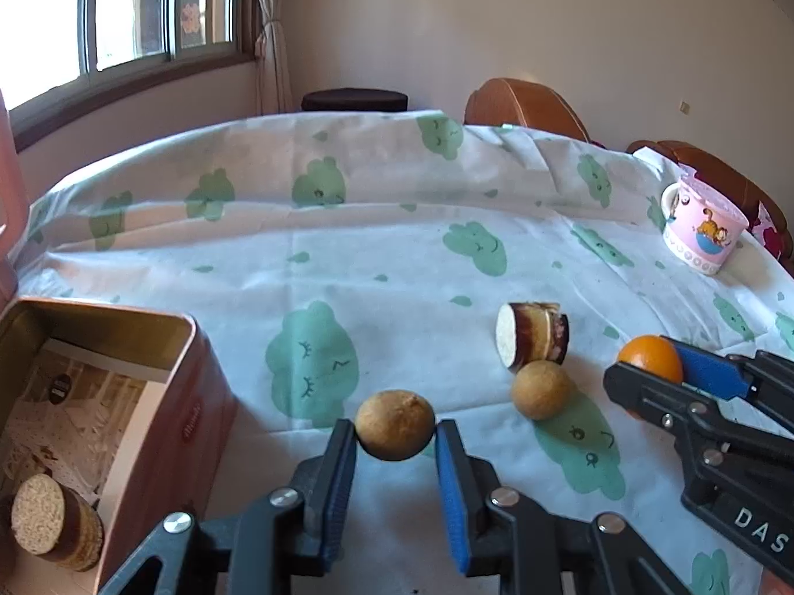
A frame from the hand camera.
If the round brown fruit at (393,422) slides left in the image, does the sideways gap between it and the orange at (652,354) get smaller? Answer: no
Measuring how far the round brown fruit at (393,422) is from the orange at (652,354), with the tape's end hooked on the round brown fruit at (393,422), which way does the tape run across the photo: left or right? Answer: right
